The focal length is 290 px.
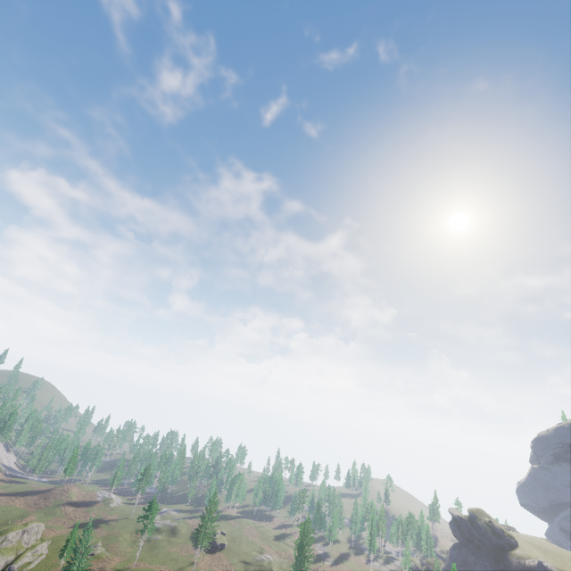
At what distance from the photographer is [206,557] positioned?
233ft

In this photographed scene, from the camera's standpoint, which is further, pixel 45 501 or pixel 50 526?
pixel 45 501

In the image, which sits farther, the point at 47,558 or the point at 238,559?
the point at 238,559

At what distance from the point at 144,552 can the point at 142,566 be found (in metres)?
7.25

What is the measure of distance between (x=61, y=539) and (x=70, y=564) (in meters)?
21.9

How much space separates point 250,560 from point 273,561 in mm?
6507

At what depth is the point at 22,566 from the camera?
171ft

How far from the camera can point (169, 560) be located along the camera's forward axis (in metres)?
65.2

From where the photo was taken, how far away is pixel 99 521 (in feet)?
249

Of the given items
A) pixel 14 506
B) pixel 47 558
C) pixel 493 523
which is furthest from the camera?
pixel 493 523

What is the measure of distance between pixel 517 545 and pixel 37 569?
108 meters

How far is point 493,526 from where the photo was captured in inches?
3041

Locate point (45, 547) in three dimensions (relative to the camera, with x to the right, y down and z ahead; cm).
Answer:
(-4927, 5386, 5872)

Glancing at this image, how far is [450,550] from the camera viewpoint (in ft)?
261

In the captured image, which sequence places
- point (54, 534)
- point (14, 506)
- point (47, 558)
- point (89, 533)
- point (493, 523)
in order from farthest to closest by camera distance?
point (493, 523) > point (14, 506) > point (54, 534) > point (47, 558) > point (89, 533)

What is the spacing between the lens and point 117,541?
69.5 meters

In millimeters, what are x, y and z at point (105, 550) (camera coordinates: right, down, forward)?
(-40615, 59965, 64500)

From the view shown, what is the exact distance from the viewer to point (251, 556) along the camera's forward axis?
76.1 metres

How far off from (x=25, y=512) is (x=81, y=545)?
36.9 m

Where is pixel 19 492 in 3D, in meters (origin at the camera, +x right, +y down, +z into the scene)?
(-72.70, 56.63, 77.94)

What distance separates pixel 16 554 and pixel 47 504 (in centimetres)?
2740

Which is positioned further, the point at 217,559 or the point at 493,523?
the point at 493,523

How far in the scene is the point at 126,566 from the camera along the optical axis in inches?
2355
